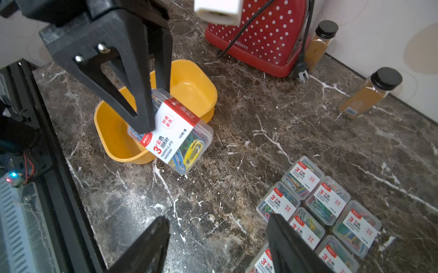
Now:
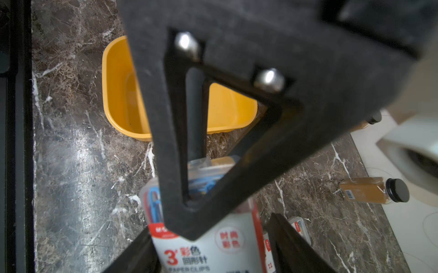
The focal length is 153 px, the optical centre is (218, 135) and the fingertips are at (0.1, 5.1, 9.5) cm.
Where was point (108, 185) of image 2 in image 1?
[136, 206]
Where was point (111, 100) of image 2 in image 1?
[110, 145]
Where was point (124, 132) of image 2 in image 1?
[127, 160]
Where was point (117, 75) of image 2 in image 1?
[111, 129]
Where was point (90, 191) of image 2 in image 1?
[126, 214]
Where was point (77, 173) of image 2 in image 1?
[113, 206]
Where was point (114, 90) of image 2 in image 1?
[112, 138]
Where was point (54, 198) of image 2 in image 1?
[106, 229]
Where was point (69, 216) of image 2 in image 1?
[119, 237]
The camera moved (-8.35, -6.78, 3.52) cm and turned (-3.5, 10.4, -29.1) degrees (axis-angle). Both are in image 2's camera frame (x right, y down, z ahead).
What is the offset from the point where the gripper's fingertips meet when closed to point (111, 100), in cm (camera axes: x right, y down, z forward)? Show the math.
Same point in image 1: (110, 145)
Lens distortion: small
Corrected for the turn = (110, 145) rotated by (3.5, -10.4, 29.1) degrees = (75, 66)
Parallax in x = 75 − 111 = -36 px
Pixels from centre = 75 − 218 = -143 px
Depth = (focal length × move right − pixels from centre × move ahead) / parallax = (153 × (-8.35) − (-143) × 3.52) / (-36) = (-1277.55 − (-503.36)) / (-36) = -774.19 / (-36) = 21.5 cm
Right of the camera ≈ -15.0 cm
Down from the camera ≈ -4.7 cm
From the fingertips = (right, down, depth) − fingertips = (-15.0, -4.7, 21.5) − (0.1, 5.1, 9.5) = (-15.1, -9.8, 12.0) cm
Between the fingers? no
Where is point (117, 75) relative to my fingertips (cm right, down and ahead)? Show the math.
Same point in image 1: (111, 129)
Lens distortion: small
Corrected for the turn = (111, 129) rotated by (3.5, -10.4, 29.1) degrees = (85, 50)
Parallax in x = 85 − 117 = -32 px
Pixels from centre = 85 − 218 = -133 px
Depth = (focal length × move right − pixels from centre × move ahead) / parallax = (153 × (-8.35) − (-133) × 3.52) / (-32) = (-1277.55 − (-468.16)) / (-32) = -809.39 / (-32) = 25.3 cm
Right of the camera ≈ -16.7 cm
Down from the camera ≈ -9.3 cm
From the fingertips = (right, down, depth) − fingertips = (-16.7, -9.3, 25.3) − (0.1, 5.1, 9.5) = (-16.8, -14.4, 15.8) cm
Between the fingers? no
